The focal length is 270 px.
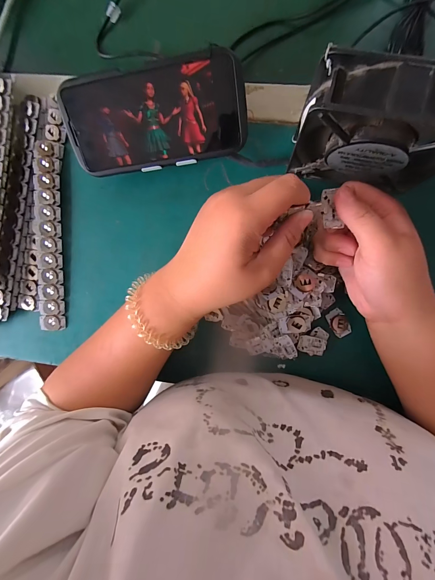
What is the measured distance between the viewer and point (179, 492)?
16.4cm

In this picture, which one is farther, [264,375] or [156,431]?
[264,375]

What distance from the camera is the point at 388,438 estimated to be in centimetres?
19.8

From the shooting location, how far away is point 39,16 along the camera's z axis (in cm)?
33.6

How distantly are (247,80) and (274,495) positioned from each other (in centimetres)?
37.5

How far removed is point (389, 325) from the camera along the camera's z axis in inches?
8.28

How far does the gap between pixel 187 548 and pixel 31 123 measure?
417mm

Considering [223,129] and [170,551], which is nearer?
[170,551]

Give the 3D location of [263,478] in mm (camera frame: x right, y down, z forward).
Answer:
(29, 119, 171)

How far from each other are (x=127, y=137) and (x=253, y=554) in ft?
1.112

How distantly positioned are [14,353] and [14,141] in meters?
0.250

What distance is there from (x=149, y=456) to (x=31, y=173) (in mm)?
328

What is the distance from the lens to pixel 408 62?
6.57 inches

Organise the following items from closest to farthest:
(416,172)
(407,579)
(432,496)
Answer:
(407,579)
(432,496)
(416,172)

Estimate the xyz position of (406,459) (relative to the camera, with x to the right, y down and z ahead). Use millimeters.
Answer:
(127, 114, 182)

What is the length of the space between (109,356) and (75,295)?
127 millimetres

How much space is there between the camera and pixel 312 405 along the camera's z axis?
0.780 ft

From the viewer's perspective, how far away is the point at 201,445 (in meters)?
0.185

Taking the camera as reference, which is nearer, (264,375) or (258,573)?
(258,573)

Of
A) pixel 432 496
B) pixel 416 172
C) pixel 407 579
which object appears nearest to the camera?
pixel 407 579

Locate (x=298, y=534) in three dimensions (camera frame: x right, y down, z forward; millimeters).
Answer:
(45, 135, 149)

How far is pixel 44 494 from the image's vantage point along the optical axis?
14.9 centimetres

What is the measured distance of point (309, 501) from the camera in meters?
0.175
